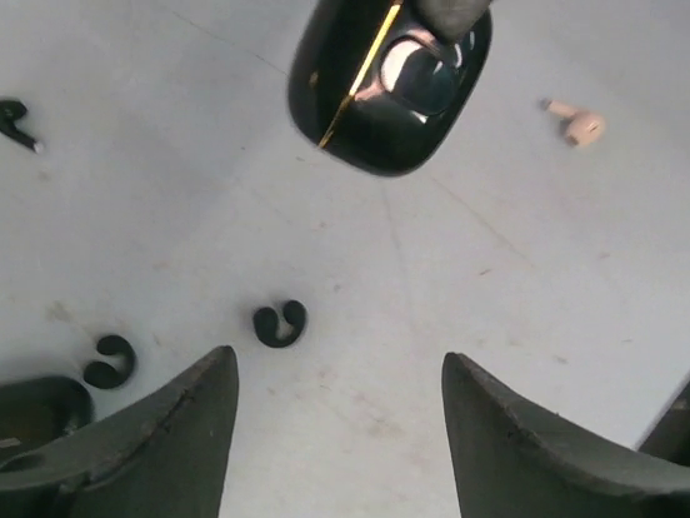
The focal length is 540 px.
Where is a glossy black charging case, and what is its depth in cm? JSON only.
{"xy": [381, 81], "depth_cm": 11.9}
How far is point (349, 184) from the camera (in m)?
0.278
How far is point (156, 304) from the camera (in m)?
0.269
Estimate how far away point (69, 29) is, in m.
0.283
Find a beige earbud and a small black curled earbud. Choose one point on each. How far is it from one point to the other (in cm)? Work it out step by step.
Beige earbud: pixel (584, 124), depth ~ 27.6 cm
Small black curled earbud: pixel (294, 312), depth ~ 26.4 cm
Gap across the image ~ 17.7 cm
Depth gap = 27.6 - 26.4 = 1.2 cm
Straight-line distance = sqrt(gap across the image**2 + depth gap**2) = sqrt(17.7**2 + 1.2**2) = 17.7 cm
